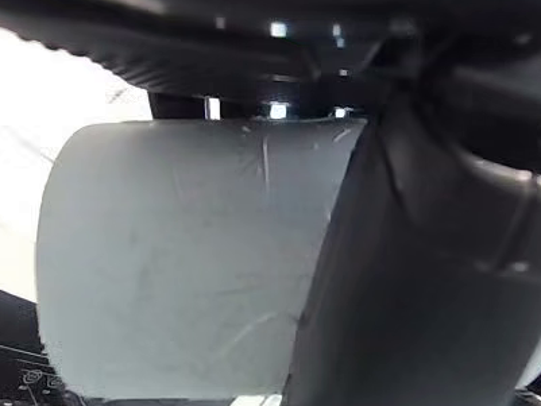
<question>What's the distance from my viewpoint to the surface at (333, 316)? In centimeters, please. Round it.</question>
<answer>Depth: 6 centimeters.</answer>
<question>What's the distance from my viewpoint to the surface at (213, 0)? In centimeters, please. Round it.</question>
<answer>Depth: 5 centimeters.</answer>
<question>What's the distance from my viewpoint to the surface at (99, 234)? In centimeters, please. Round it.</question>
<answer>Depth: 8 centimeters.</answer>
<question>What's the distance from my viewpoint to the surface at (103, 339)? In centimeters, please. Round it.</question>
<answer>Depth: 8 centimeters.</answer>
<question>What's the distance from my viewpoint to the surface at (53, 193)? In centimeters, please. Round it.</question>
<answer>Depth: 9 centimeters.</answer>
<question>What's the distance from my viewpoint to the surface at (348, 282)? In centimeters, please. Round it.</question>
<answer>Depth: 6 centimeters.</answer>
